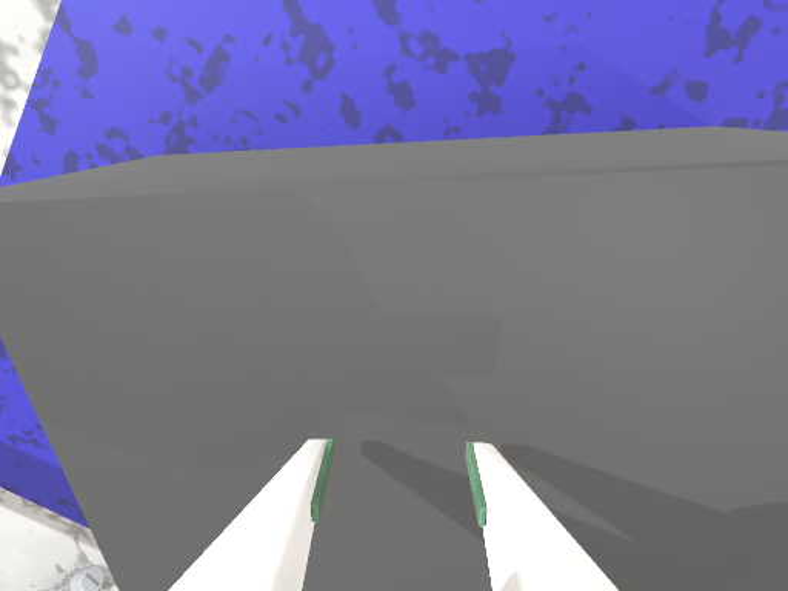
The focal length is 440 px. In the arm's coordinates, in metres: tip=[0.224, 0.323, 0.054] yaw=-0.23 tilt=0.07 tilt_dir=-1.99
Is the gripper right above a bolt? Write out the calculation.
Bolt: at (82, 580)
Spot straight below the gripper: (400, 426)
Offset right in the picture ≈ -0.181 m
Offset up in the picture ≈ -0.181 m
Picture right, in the arm's axes = (cos(yaw), sin(yaw)) = (cos(-0.23), sin(-0.23)) = (0.974, -0.228)
Picture up, in the arm's axes = (-sin(yaw), cos(yaw)) = (0.228, 0.974)
Move = offset right · picture right + offset up · picture up = -0.181 · (0.974, -0.228) + (-0.181) · (0.228, 0.974) = (-0.218, -0.135) m
Target = tip + move = (0.224, 0.323) + (-0.218, -0.135) = (0.006, 0.188) m
Length of the move = √((-0.218)² + (-0.135)²) = 0.256 m
Lined up (within 0.02 m)? 0.256 ≥ 0.02, so no
